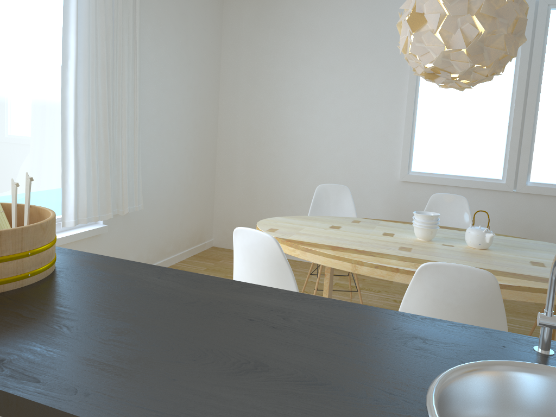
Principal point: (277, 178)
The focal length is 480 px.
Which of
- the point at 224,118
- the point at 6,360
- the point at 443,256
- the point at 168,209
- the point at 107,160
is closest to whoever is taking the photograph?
the point at 6,360

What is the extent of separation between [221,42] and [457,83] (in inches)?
116

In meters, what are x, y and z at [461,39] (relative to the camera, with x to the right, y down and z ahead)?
(0.86, -0.65, 2.25)

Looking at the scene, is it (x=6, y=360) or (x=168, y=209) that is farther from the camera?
(x=168, y=209)

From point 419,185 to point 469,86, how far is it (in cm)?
195

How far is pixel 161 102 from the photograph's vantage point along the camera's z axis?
4.00m

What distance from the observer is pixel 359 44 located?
173 inches

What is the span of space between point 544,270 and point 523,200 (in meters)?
1.90

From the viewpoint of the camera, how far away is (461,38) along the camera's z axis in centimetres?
225

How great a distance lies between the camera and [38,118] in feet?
9.74

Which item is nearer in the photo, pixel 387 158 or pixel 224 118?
pixel 387 158

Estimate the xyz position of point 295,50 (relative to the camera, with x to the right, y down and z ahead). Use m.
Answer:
(0.17, -1.23, 4.61)

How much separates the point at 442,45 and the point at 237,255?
4.54 ft

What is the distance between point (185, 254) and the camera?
4.60 metres

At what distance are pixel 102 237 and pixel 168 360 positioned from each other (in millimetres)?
2902

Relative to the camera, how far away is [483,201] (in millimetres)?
4141

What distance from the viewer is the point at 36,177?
3.00 metres

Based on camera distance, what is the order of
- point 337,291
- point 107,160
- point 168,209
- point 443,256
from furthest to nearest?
point 168,209
point 337,291
point 107,160
point 443,256

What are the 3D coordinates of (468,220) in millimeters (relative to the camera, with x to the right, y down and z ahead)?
(1393, 311, 3516)

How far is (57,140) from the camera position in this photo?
313cm

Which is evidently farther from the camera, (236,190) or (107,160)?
(236,190)

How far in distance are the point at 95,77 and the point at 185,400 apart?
9.27 feet

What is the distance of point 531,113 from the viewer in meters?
3.91
